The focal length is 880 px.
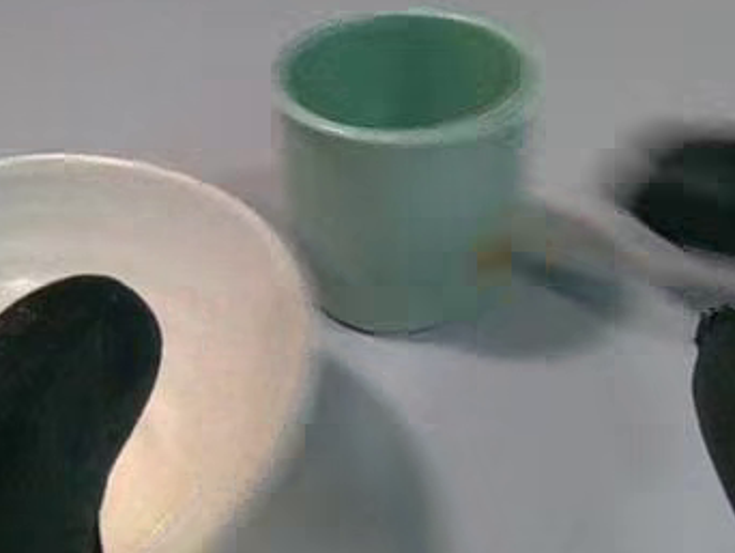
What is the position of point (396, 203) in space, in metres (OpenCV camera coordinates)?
(0.008, -0.020, 0.246)

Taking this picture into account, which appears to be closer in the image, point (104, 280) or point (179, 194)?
point (104, 280)

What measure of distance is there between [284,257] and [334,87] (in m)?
0.10

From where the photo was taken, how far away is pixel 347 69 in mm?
291

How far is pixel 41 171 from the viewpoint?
243mm

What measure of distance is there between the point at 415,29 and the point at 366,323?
0.10 m

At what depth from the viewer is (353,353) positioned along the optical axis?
273 mm

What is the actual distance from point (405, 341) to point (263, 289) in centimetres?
7.1

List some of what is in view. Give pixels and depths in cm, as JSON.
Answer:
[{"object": "green mug", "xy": [405, 156], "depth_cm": 23.5}]

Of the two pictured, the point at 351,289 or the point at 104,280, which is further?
the point at 351,289

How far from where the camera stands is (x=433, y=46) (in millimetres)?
289

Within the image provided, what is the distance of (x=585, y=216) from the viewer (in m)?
0.32

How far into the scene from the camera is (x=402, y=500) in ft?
0.77

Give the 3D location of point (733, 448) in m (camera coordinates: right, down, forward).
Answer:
(0.039, 0.018, 0.094)

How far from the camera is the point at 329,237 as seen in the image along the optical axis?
0.26 meters

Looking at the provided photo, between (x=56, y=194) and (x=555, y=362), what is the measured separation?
154mm

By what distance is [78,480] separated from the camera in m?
0.08
